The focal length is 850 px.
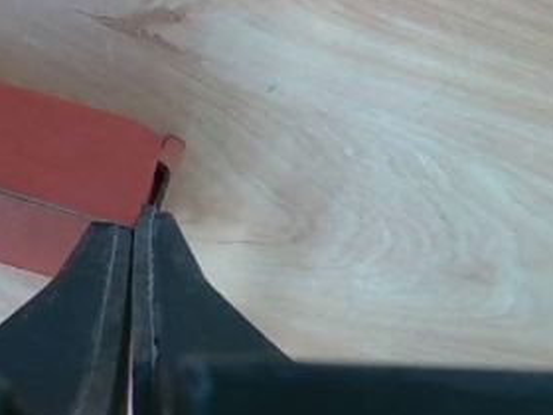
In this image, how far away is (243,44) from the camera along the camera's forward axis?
0.225 m

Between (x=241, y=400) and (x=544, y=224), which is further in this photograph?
(x=544, y=224)

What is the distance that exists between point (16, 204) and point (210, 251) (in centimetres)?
9.7

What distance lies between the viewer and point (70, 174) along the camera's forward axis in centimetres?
14.4

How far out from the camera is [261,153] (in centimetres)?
23.0

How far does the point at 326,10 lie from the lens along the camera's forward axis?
22.6 centimetres

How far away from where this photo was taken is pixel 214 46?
8.84 inches

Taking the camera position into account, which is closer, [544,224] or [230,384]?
[230,384]

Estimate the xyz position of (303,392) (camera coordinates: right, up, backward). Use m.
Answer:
(0.001, -0.007, -0.035)

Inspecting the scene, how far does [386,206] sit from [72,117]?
10.9 centimetres

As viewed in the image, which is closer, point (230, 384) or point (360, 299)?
point (230, 384)

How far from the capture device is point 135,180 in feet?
0.482

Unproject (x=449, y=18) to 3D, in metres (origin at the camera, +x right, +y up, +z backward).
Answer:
(0.044, 0.050, -0.229)

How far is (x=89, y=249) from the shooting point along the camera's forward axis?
121mm

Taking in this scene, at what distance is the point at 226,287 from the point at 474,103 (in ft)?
0.269

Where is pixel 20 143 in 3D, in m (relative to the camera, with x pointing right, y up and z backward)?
(-0.045, 0.011, -0.144)

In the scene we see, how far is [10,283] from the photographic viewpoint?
9.06 inches

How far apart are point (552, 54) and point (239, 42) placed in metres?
0.081

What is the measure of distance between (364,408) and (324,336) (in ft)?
0.676

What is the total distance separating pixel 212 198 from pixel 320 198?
0.095 ft

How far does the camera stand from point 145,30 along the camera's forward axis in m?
0.222
